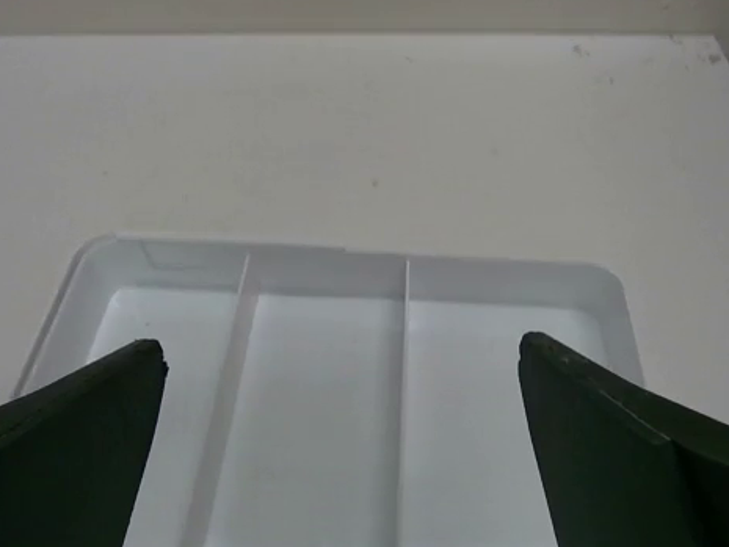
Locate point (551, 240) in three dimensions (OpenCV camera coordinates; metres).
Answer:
(0.105, -0.019, 0.349)

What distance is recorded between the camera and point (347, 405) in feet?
0.937

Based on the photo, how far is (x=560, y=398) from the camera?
0.118 meters

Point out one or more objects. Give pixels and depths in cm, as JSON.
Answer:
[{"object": "tray", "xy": [330, 253], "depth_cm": 32.4}]

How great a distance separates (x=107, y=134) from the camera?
16.22 inches

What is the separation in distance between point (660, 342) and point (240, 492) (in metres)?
0.213

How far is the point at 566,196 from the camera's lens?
0.372m

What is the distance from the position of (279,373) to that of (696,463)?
9.39 inches

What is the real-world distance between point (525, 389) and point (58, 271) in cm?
28.9

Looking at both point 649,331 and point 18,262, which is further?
point 18,262

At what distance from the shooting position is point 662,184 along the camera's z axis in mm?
378

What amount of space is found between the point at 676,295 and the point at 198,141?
0.302m

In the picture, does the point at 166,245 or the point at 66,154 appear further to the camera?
the point at 66,154

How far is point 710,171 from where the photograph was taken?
0.384 m

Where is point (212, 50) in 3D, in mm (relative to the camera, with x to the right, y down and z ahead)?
(-116, -170, 470)

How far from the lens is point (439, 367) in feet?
0.976

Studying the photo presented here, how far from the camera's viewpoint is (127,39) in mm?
480

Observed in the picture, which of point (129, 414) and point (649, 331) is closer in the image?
point (129, 414)
